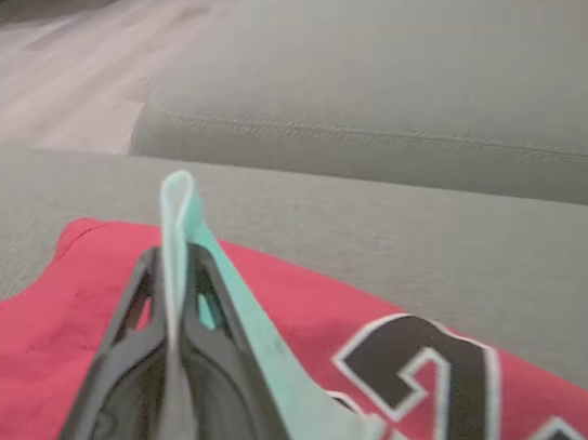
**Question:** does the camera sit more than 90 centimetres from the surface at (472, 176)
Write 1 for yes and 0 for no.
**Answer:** 0

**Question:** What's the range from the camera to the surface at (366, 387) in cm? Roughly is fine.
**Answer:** 19 centimetres

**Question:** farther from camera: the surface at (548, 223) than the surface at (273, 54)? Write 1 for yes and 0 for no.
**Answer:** 0

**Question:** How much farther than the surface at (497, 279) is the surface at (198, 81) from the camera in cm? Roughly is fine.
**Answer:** 29 centimetres

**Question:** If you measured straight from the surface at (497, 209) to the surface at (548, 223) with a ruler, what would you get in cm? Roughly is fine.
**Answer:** 3 centimetres

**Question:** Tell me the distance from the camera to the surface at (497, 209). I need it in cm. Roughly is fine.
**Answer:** 34 centimetres

